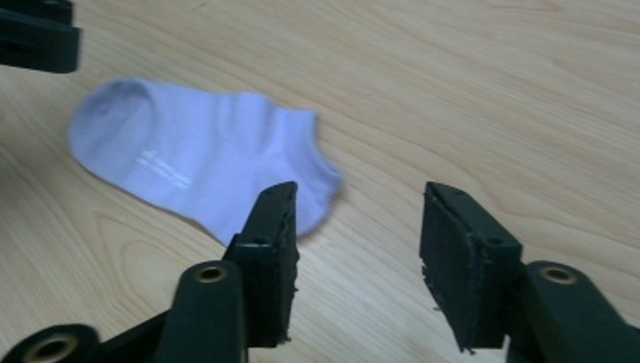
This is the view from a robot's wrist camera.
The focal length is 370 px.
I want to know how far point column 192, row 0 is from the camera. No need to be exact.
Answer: The depth is 0.32 m.
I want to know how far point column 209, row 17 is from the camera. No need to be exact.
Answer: The depth is 0.30 m.
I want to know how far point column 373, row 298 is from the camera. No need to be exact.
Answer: The depth is 0.16 m.
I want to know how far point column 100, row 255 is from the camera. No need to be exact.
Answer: The depth is 0.19 m.
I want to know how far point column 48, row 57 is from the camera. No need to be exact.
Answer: The depth is 0.19 m.
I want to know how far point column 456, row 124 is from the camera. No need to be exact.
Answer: The depth is 0.20 m.
